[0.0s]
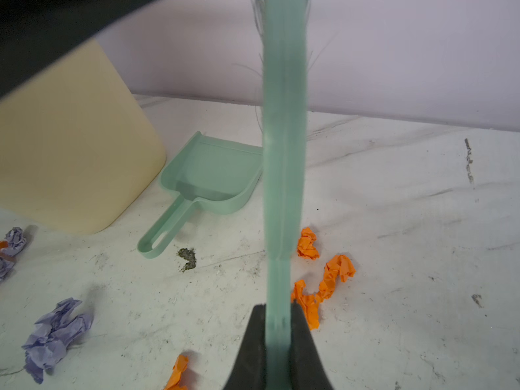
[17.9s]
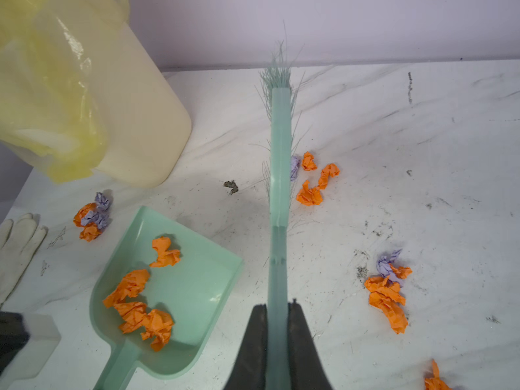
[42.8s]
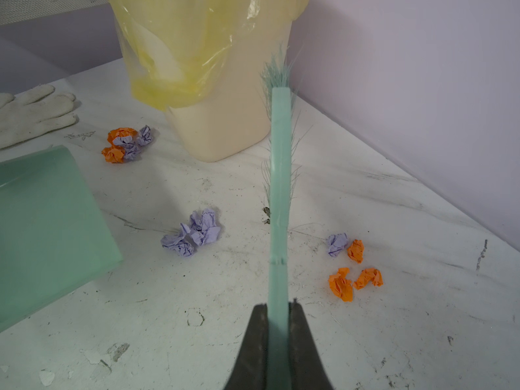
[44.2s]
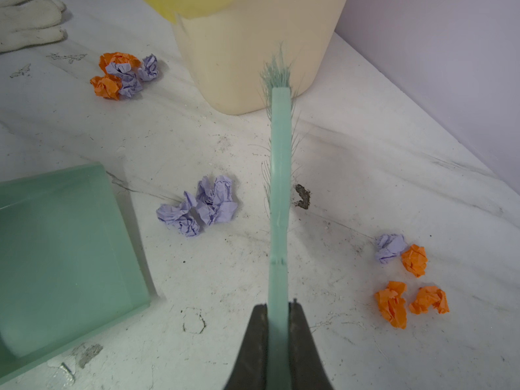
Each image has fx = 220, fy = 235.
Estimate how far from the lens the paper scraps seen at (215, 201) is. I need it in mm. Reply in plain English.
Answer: I'd estimate 248 millimetres.
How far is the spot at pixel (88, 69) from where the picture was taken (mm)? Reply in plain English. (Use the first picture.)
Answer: The spot at pixel (88, 69) sits about 247 millimetres away.
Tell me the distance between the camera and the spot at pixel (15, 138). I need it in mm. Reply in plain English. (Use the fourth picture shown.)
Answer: I'd say 272 millimetres.
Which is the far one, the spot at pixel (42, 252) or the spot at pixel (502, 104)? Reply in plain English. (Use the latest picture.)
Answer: That would be the spot at pixel (502, 104).
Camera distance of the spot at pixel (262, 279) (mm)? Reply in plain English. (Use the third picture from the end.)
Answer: I'd say 348 millimetres.
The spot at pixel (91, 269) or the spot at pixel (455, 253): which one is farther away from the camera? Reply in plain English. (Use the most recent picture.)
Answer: It would be the spot at pixel (455, 253).
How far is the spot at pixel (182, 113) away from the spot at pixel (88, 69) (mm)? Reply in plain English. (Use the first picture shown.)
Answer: Looks like 201 millimetres.
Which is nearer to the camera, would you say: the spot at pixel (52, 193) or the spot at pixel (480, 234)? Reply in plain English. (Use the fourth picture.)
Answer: The spot at pixel (52, 193) is in front.
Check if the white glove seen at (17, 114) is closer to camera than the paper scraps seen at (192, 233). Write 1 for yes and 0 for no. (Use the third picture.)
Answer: 0
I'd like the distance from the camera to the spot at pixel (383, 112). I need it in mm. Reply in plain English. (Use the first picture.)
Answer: It's roughly 353 millimetres from the lens.
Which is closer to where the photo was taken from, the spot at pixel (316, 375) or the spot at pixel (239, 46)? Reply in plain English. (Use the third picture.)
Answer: Pretty sure it's the spot at pixel (316, 375).
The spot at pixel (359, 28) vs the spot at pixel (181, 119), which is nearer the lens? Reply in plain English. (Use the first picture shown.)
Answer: The spot at pixel (359, 28) is closer to the camera.
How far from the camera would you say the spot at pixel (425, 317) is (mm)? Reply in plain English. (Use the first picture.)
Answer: Estimated at 198 millimetres.
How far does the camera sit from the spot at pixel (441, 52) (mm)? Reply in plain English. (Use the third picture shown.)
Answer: Roughly 323 millimetres.
